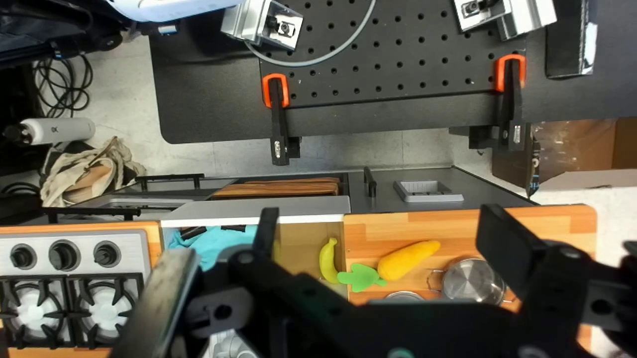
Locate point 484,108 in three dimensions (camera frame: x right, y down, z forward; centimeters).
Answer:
(23.2, -10.0, 51.0)

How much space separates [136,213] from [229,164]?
1.758 ft

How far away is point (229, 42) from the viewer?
530 millimetres

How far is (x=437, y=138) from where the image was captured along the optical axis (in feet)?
3.797

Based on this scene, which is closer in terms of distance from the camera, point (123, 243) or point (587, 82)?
point (587, 82)

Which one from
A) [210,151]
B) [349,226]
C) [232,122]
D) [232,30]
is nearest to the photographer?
[232,30]

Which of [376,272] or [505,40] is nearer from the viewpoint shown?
[505,40]

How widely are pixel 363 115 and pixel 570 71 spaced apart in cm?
28.2

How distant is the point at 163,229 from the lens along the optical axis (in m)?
0.681

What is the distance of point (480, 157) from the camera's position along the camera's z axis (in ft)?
3.792

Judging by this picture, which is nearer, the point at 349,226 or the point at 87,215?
the point at 349,226

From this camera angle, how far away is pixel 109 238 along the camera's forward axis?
663mm

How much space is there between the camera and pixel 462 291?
1.992ft

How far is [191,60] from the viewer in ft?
1.780

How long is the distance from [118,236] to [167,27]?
0.398 metres

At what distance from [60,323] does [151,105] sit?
0.784 meters

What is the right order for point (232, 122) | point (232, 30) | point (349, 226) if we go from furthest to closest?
point (349, 226) > point (232, 122) > point (232, 30)

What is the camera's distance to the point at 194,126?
1.839 feet

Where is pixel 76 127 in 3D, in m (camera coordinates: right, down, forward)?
(-0.837, -0.184, 1.262)

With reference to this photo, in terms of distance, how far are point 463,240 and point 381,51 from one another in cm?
33.9

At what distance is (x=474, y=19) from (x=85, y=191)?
1.254 meters

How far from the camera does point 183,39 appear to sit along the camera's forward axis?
0.538m

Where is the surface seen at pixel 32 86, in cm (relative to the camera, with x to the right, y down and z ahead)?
(-101.8, -33.4, 129.8)
